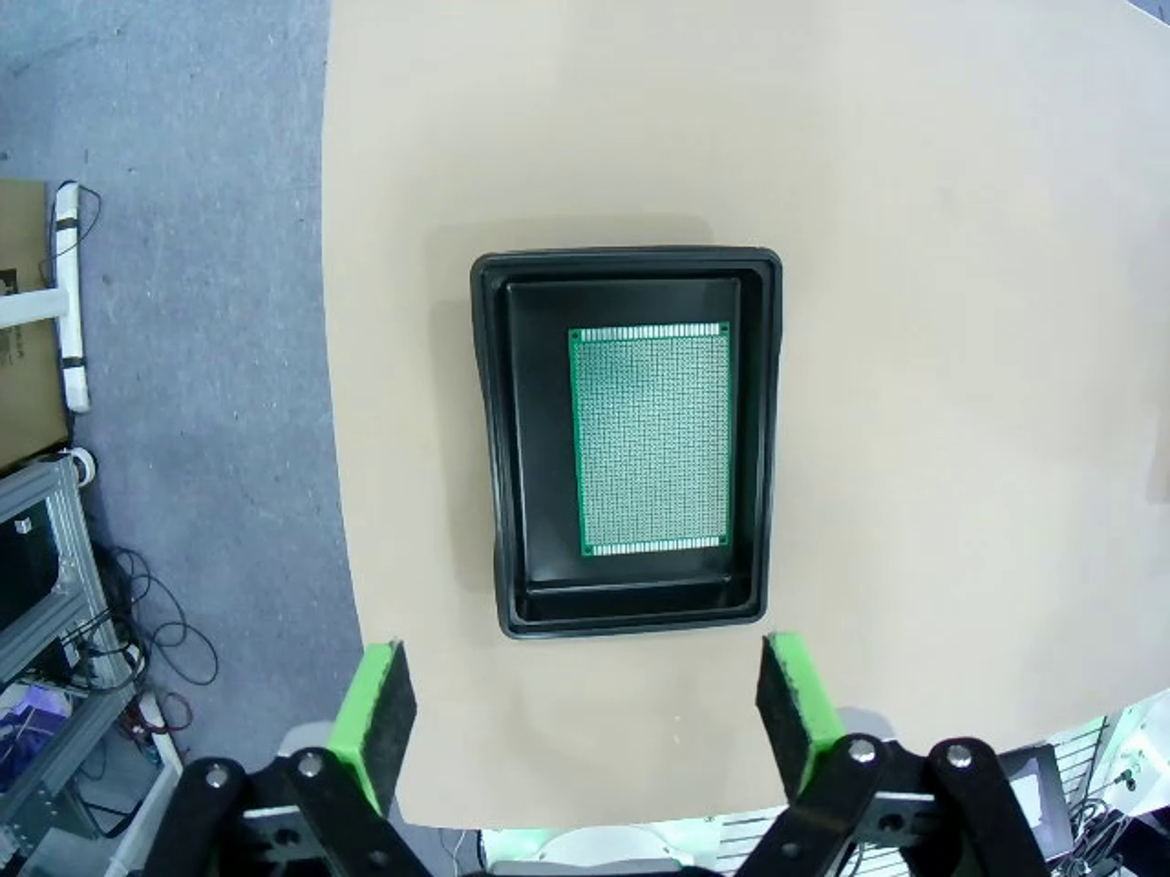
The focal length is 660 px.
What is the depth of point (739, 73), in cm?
28.3
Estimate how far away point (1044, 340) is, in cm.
33.2
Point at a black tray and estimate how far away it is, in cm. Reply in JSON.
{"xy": [531, 296], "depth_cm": 30.5}
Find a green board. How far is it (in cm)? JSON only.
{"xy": [651, 384], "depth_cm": 32.1}
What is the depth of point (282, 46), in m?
0.976
